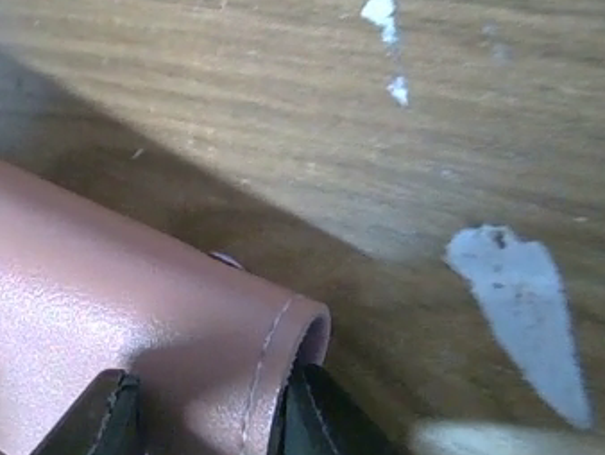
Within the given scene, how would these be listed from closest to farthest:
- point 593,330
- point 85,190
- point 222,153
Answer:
point 593,330 < point 222,153 < point 85,190

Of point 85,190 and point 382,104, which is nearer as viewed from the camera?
point 382,104

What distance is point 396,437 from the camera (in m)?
0.092

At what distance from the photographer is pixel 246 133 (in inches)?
3.92

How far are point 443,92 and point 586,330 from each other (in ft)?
0.095

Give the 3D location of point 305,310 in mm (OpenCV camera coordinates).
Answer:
(0, 10, 89)

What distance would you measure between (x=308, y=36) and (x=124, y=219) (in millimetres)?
41

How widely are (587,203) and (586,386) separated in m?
0.019

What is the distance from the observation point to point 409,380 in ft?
0.296

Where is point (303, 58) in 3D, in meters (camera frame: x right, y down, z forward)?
(0.000, -0.022, 0.092)

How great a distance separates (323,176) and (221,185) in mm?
19

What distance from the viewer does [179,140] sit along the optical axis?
108 millimetres

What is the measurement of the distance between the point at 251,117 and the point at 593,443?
0.185ft

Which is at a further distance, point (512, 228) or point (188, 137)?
point (188, 137)

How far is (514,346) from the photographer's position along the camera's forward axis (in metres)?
0.081

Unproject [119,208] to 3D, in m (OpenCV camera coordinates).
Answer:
(-0.032, -0.003, 0.120)

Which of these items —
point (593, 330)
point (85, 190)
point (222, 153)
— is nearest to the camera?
point (593, 330)

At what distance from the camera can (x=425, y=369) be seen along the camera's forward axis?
0.089m

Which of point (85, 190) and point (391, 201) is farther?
point (85, 190)

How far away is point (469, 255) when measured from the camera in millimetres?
82

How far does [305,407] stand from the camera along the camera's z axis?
0.085 m

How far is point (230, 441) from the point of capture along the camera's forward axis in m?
0.089

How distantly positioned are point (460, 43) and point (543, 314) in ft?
0.100
